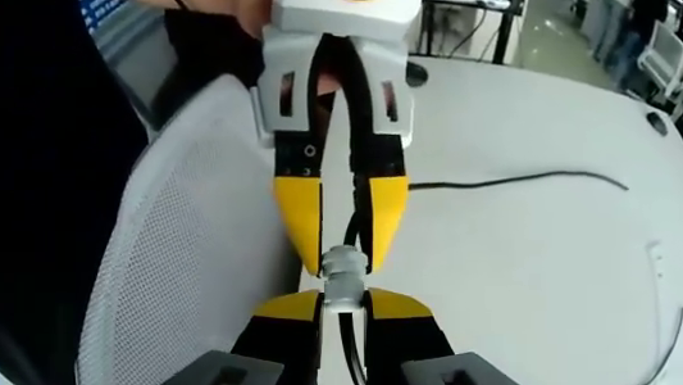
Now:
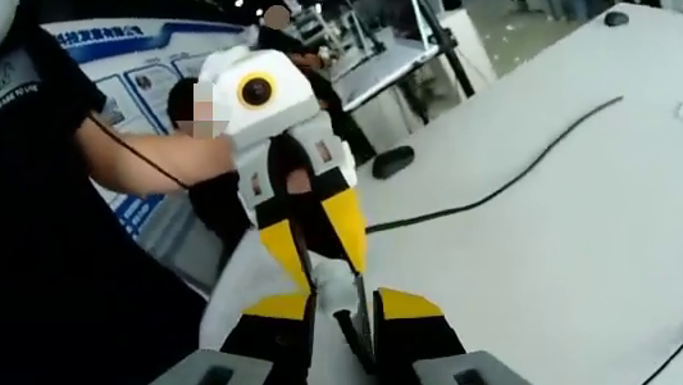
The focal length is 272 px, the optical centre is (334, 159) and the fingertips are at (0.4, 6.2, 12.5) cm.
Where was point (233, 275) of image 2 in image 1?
[188, 122]
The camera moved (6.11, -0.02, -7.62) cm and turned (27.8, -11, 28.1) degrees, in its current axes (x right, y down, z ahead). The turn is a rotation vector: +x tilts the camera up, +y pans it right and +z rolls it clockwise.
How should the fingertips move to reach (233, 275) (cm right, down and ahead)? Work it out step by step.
Same point in image 1: (188, 122)
Lens distortion: too large to triangulate
Depth by eye ≈ 30.7 cm
Right of the camera ≈ -12.7 cm
Down from the camera ≈ 14.7 cm
From the fingertips = (right, down, depth) − fingertips = (-12.7, 14.7, 30.7) − (0.4, 6.2, 12.5) = (-13.1, 8.5, 18.2) cm
Is that point where the fingertips would close? no
